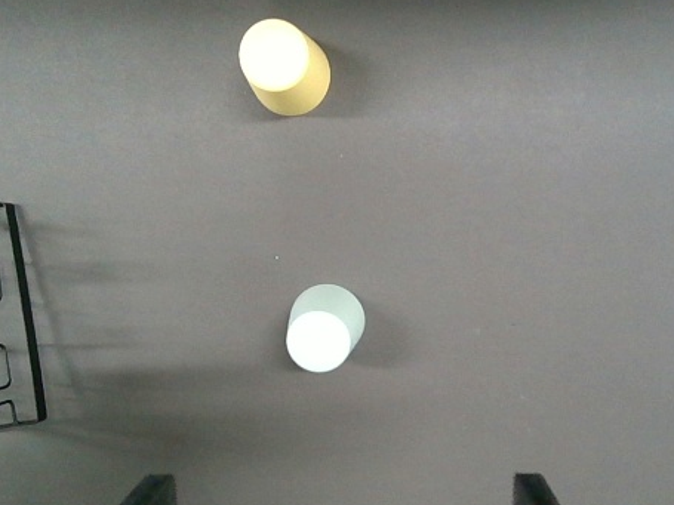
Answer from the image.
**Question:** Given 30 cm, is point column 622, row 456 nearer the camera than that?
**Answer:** nope

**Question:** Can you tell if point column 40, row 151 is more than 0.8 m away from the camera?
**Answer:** nope

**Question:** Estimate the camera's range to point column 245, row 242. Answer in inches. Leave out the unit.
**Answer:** 23.1

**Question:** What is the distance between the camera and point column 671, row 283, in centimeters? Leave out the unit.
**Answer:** 55.4

